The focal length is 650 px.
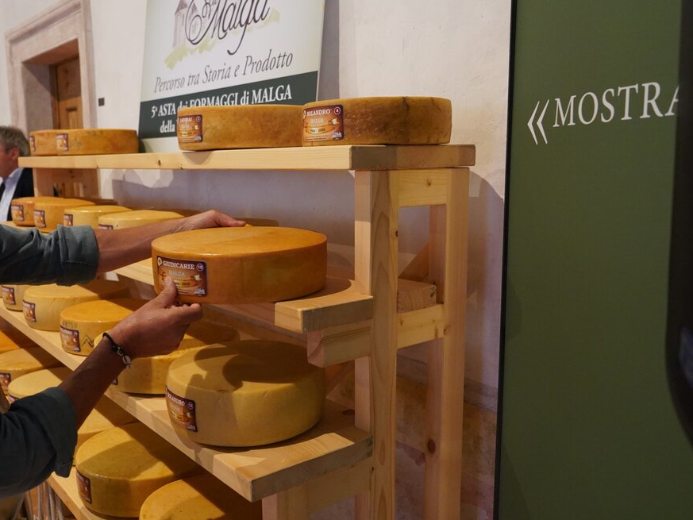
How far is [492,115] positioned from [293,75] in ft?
2.02

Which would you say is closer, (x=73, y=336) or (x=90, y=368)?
(x=90, y=368)

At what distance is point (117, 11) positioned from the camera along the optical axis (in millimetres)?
2647

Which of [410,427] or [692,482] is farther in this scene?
[410,427]

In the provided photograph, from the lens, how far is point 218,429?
1.20 meters

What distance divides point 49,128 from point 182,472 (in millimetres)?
3016

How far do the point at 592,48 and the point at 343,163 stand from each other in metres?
0.47

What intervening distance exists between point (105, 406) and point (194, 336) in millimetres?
593

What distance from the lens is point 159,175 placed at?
7.94ft

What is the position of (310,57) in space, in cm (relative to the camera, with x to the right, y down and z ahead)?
(-10, -53, 171)

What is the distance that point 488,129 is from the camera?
1392mm

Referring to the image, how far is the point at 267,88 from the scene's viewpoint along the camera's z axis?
1.84 meters

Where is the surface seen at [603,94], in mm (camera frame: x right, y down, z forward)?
(433, -279, 1144)

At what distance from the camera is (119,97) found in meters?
2.72

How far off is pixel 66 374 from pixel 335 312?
1.52m

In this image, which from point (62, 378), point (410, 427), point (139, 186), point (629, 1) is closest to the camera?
point (629, 1)

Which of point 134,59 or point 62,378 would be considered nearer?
point 62,378

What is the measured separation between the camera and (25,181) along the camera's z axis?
11.2 ft

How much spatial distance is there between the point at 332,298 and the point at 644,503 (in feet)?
2.19

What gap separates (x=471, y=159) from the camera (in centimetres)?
132

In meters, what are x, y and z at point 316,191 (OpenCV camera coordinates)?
(-0.08, -0.19, 1.78)

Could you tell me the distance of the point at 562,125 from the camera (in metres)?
1.20

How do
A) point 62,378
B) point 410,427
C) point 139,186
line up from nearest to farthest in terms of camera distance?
point 410,427 < point 62,378 < point 139,186
